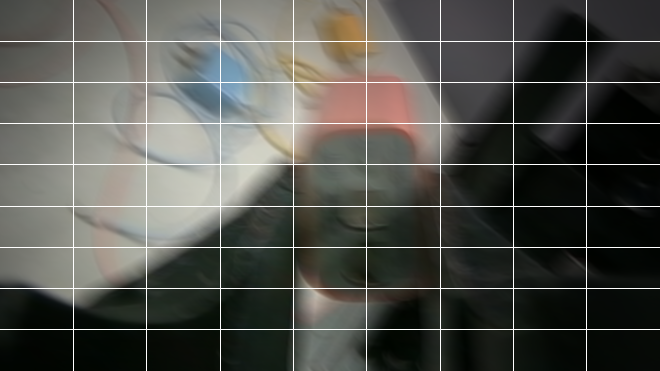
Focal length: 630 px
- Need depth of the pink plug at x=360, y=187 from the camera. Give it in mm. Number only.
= 133
